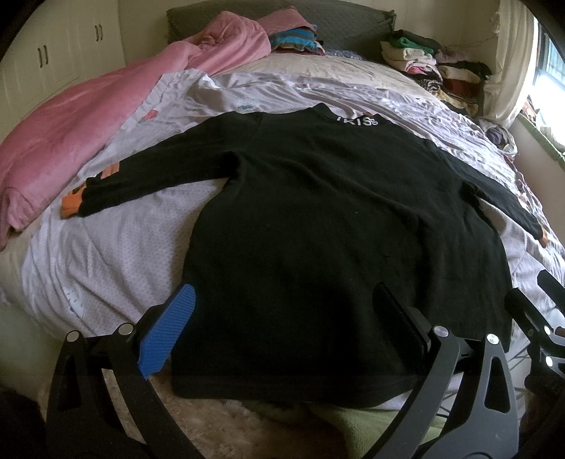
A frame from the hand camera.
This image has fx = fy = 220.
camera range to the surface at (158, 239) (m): 0.202
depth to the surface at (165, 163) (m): 0.287
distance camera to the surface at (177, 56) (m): 0.569
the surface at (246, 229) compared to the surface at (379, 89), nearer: surface at (246, 229)
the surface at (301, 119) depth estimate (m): 0.359
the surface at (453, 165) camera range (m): 0.327
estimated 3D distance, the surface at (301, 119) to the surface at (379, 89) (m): 0.481
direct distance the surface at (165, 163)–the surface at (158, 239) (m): 0.145
